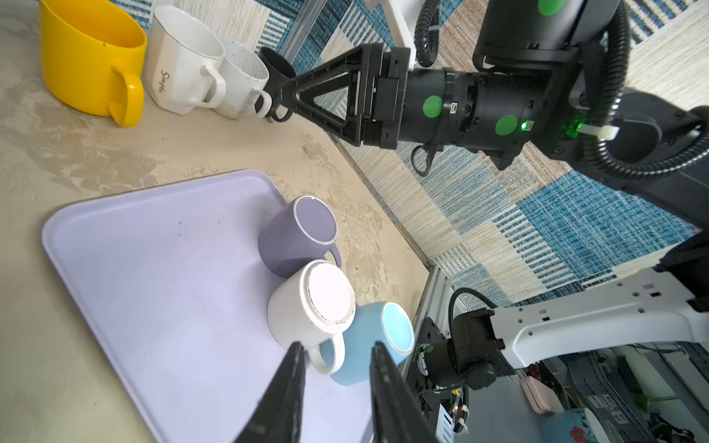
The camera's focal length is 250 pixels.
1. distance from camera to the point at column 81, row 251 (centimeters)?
Depth: 22.9 cm.
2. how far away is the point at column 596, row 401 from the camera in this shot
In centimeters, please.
Roughly 161.1 cm.
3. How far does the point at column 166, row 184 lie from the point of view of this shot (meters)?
Somewhere near 0.319 m.
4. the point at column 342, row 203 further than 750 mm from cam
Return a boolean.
false
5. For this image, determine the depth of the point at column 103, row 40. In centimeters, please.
Maybe 29.7 cm.
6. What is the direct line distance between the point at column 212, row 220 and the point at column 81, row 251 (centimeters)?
It comes to 12.5 cm.
